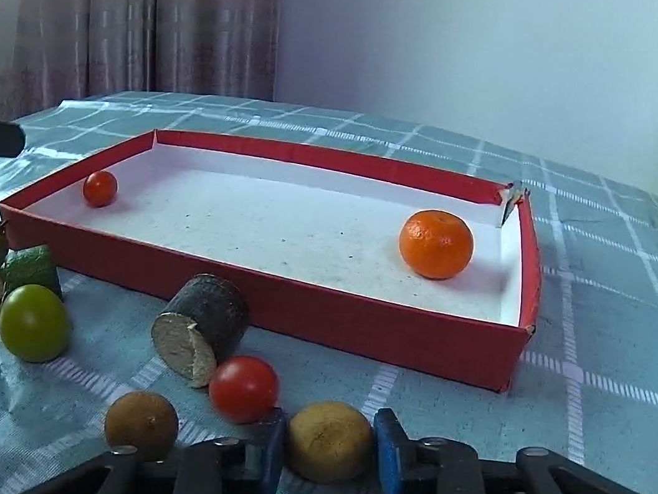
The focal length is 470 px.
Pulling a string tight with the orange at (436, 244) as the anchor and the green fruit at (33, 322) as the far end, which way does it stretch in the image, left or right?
left
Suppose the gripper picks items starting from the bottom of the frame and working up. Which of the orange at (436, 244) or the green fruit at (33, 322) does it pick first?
the green fruit
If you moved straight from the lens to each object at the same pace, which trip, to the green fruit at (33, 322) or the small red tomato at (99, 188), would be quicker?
the green fruit
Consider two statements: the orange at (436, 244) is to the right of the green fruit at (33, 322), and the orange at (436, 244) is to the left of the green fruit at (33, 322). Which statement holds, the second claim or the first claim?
the first claim
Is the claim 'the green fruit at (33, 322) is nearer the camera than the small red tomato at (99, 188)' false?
no
